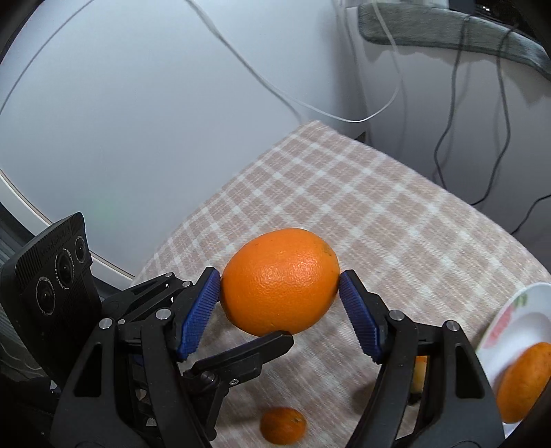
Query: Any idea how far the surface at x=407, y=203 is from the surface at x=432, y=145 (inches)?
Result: 10.2
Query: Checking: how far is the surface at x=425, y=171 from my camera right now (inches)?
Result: 15.7
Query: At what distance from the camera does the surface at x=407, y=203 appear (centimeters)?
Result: 20.3
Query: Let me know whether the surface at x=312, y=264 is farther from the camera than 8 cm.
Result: Yes.
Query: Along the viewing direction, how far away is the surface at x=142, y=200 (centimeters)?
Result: 27.9
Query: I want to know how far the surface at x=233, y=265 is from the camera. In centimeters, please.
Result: 11.6
